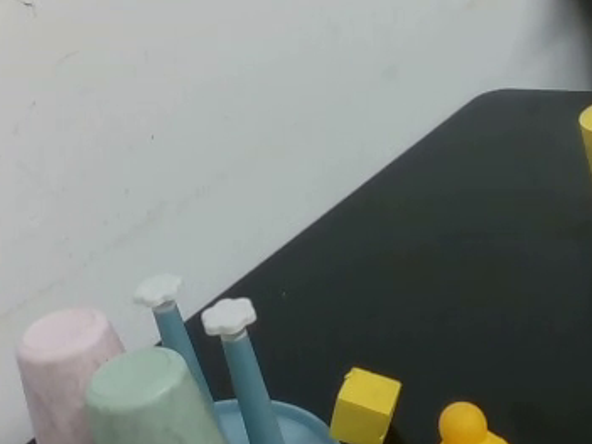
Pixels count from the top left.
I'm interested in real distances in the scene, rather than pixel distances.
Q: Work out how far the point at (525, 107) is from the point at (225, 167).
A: Around 430 mm
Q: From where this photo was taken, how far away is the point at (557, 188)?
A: Around 969 mm
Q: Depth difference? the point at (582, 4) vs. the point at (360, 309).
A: Around 591 mm
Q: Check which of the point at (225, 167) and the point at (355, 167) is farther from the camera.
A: The point at (355, 167)
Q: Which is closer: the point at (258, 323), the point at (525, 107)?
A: The point at (258, 323)
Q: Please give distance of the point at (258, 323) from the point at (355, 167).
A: Around 283 mm
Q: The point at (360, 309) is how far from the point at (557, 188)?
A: Around 255 mm
